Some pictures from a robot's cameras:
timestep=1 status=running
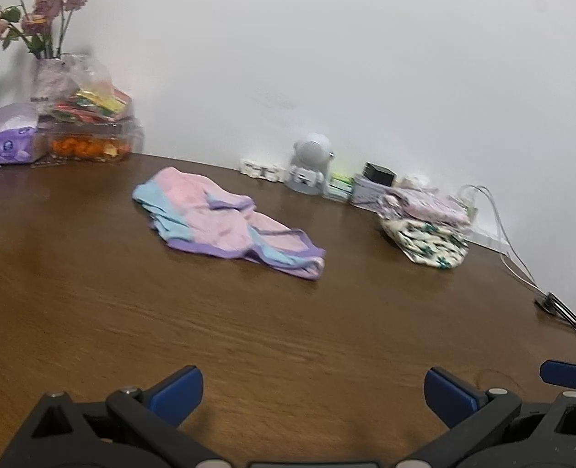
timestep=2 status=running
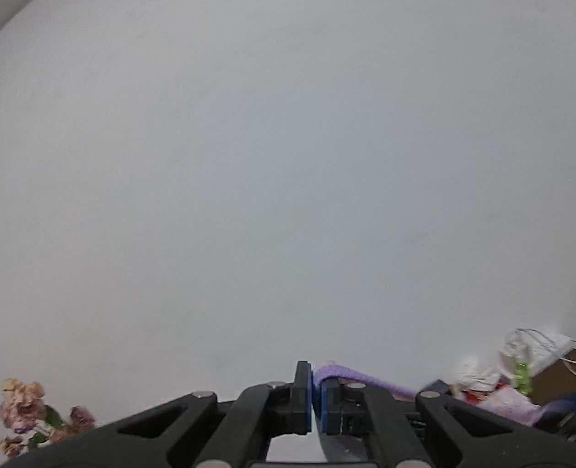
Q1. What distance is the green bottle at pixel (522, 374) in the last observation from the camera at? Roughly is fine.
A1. 593 mm

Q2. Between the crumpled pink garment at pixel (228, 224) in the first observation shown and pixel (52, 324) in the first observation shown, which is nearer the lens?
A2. Pixel (52, 324) in the first observation shown

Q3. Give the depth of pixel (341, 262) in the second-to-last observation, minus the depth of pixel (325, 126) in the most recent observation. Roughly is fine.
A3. -248 mm

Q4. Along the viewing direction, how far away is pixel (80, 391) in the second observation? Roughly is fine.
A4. 764 mm

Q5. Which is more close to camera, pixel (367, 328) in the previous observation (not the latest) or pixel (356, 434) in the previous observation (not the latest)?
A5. Pixel (356, 434) in the previous observation (not the latest)

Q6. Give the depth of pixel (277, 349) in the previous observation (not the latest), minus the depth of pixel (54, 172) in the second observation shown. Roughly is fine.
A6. -493 mm

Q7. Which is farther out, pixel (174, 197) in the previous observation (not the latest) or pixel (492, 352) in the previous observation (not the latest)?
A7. Pixel (174, 197) in the previous observation (not the latest)

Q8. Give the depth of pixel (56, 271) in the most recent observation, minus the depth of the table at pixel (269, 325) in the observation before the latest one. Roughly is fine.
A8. 459 mm

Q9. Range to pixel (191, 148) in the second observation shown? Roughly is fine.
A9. 745 mm

